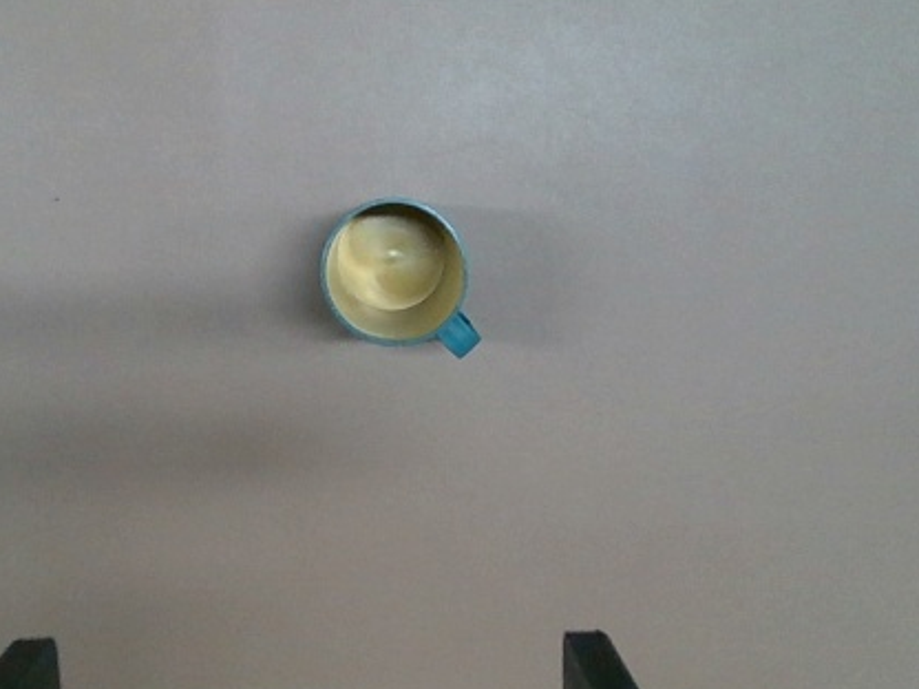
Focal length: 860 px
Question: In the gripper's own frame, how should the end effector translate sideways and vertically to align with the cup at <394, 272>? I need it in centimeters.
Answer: Move the gripper 3.0 cm to the right and 5.2 cm up.

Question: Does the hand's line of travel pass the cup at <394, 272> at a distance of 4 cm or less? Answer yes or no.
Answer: No

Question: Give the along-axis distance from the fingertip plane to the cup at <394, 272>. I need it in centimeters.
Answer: Still 41.8 cm.

